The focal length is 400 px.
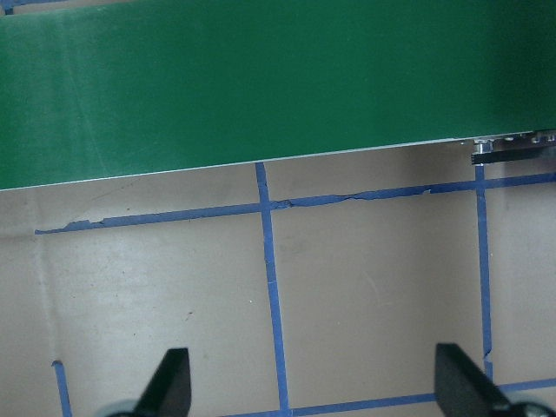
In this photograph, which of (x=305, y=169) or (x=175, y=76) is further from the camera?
(x=305, y=169)

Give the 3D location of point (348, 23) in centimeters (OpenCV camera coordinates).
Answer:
(6.0, -16.1, 35.1)

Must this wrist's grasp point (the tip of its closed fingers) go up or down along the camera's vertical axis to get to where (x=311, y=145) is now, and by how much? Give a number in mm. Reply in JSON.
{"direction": "up", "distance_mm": 114}

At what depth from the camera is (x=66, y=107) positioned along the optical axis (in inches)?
14.08

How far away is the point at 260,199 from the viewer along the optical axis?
1.432ft

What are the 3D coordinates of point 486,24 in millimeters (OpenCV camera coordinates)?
(182, -163, 355)

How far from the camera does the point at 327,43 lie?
35.3 cm

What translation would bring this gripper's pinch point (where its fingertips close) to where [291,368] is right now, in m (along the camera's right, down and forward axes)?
(0.001, 0.124, 0.299)

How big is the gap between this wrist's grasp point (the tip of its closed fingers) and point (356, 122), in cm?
24.7

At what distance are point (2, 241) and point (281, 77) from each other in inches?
13.56

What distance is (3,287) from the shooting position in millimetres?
438

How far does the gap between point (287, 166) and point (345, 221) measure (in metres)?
0.088

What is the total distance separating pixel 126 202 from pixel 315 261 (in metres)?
0.214

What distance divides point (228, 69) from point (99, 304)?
288 millimetres

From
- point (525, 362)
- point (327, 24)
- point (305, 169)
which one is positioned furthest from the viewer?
point (525, 362)

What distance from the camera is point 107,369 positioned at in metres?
0.453

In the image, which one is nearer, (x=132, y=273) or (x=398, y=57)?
(x=398, y=57)

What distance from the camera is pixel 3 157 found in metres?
0.360

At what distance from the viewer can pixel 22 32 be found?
0.351 metres

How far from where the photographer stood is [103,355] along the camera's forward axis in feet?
1.479

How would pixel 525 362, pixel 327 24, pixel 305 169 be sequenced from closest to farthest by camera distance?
pixel 327 24, pixel 305 169, pixel 525 362

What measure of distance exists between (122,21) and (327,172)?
0.241 m

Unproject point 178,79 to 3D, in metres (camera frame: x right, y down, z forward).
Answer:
(-0.089, -0.114, 0.356)

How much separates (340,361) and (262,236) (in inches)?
6.67

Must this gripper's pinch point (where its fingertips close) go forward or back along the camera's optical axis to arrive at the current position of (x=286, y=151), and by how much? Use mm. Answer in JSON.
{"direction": "forward", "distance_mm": 200}

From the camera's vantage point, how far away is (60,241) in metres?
0.435

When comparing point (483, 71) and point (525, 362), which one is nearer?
point (483, 71)
